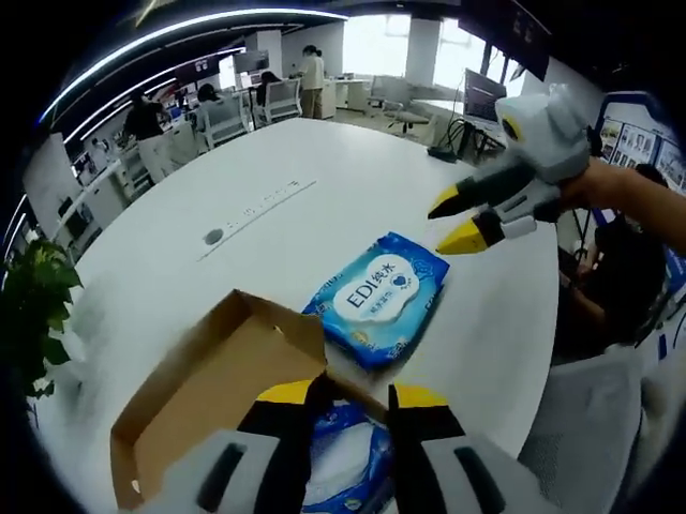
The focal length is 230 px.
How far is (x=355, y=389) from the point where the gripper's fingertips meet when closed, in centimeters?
3.5

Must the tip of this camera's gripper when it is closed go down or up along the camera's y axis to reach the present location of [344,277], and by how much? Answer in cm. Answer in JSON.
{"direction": "up", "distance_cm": 5.2}

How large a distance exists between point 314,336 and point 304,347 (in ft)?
0.069

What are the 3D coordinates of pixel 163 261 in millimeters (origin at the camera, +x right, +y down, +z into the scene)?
(-375, -35, 327)

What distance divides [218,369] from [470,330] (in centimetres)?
31.2

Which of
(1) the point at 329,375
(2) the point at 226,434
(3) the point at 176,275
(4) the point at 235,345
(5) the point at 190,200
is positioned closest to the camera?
(2) the point at 226,434

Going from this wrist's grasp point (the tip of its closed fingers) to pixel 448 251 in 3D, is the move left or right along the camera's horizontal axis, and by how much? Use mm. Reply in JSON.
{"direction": "right", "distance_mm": 89}

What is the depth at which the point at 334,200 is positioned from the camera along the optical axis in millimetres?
423

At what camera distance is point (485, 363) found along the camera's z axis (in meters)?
0.241

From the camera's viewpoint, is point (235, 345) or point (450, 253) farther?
point (235, 345)

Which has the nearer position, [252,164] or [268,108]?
[252,164]

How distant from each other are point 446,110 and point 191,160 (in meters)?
2.743

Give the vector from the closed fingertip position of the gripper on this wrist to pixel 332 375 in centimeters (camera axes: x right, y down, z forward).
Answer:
(-1.3, 1.9, 2.9)

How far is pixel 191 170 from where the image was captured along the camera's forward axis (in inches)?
22.09

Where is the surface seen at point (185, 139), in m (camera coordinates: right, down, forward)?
(-1.912, -1.592, 1.656)

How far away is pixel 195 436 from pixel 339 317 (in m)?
0.198

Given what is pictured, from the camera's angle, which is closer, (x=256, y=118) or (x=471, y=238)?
(x=471, y=238)

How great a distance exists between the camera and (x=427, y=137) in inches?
73.95

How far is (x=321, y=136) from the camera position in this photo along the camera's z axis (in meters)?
0.669

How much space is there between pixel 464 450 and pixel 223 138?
2715 millimetres

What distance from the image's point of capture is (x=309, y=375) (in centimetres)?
15.5

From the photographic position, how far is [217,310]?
0.228 meters

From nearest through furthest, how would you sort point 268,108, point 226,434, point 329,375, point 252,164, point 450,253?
1. point 226,434
2. point 329,375
3. point 450,253
4. point 252,164
5. point 268,108

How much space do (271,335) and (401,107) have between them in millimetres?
2841

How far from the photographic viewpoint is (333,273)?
0.319 meters

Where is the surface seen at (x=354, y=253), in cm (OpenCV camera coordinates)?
(0.0, -4.0, 34.2)

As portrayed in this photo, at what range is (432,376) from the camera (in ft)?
0.773
